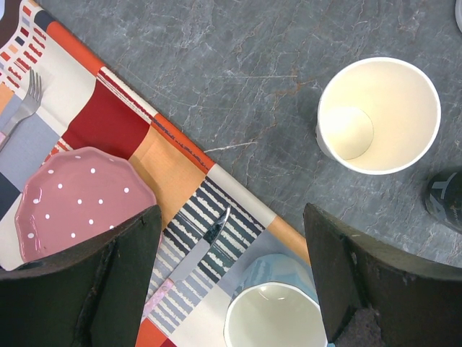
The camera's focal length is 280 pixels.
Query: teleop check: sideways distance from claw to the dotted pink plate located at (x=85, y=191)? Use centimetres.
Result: 18.9cm to the left
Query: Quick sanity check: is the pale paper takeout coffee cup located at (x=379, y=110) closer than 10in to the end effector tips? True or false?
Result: True
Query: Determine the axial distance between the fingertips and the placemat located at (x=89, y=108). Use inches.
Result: 8.5in
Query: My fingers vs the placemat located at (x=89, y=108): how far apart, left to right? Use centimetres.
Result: 18.6cm to the left
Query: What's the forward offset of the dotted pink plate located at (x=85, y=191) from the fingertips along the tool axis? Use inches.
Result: 5.2in
